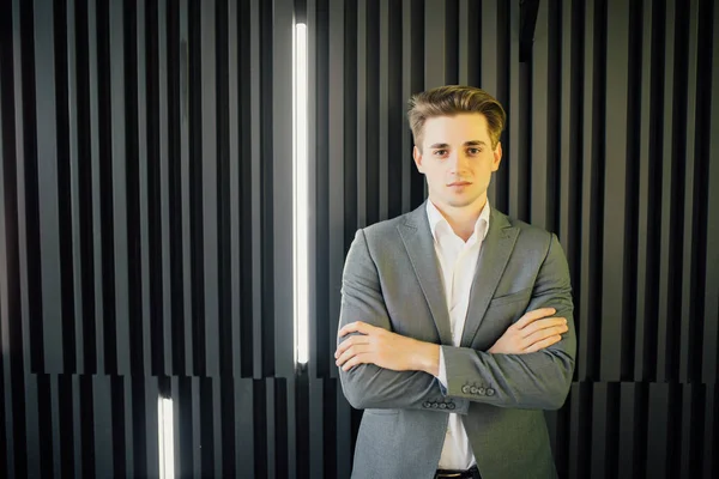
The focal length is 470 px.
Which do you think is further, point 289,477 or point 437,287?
point 289,477

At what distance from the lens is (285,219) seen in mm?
2152

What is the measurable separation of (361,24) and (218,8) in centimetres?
67

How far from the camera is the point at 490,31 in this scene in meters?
2.07

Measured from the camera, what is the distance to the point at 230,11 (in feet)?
6.96

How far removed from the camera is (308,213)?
7.02 ft

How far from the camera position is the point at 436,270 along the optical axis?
1618mm

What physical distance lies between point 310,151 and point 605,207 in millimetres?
1338

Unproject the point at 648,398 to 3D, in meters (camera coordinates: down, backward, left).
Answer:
(0.72, -2.14, -1.32)

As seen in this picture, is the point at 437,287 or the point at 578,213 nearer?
the point at 437,287

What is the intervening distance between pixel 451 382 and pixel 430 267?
15.3 inches

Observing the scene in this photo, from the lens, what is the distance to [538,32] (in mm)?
2068

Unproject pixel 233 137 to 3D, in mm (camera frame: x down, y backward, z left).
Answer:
(-468, -2145, 578)

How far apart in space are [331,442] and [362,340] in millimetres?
956

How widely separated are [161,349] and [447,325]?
145cm

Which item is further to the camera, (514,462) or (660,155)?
(660,155)

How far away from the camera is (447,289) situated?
5.40ft

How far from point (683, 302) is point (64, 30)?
3115 millimetres

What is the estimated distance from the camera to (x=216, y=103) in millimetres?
2146

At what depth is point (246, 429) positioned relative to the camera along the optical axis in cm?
224

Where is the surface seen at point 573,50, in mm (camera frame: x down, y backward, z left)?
(-840, -2090, -952)
